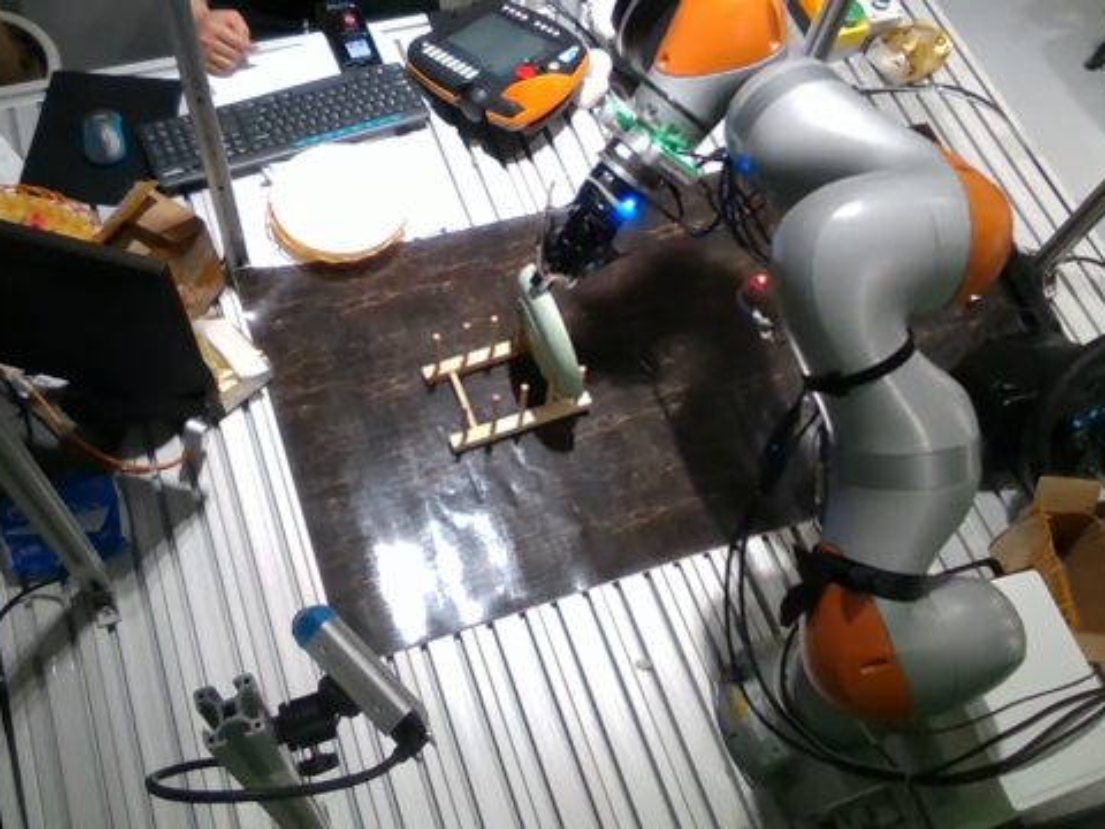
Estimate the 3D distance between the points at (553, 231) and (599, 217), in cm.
6.4
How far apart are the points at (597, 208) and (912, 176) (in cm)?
43.1
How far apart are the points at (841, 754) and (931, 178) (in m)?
0.622
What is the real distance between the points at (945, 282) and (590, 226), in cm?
48.6
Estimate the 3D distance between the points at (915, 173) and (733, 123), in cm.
22.4
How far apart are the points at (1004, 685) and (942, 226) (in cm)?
43.3
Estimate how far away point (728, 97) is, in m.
1.206
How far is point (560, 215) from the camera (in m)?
1.275
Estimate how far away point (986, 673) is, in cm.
96.9
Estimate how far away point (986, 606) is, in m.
0.995
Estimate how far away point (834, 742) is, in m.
1.140
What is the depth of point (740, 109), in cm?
107.3
